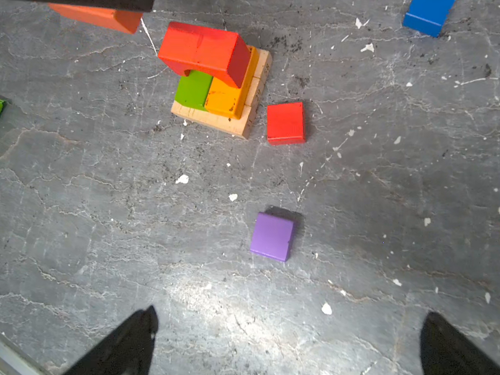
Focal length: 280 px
<question>To reach the red arch starting at the red cube at (285, 122), which would be the wrong way to move in the image, left or right?</question>
<answer>right</answer>
<question>To tow the red arch farther from the red cube at (285, 122), which way should the robot drag it, left or right?</question>
<answer>left</answer>
<question>If I drag the purple cube at (272, 235) straight toward the blue cube at (429, 8), which way does it move in the image, right or left?</question>
<answer>right</answer>
<question>From the camera's view, which side of the purple cube at (272, 235) faces away from the blue cube at (429, 8), right or left, so a sideways reach there won't hit the blue cube at (429, 8)?</question>
<answer>left</answer>
